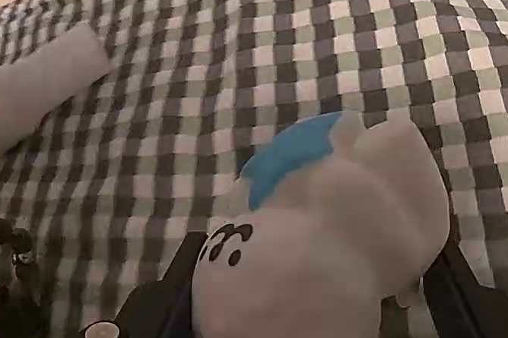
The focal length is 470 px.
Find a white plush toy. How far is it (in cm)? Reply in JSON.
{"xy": [341, 225], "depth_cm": 8.3}
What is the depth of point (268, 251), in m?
0.08
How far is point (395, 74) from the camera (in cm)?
19.6
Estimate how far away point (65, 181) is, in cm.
20.6
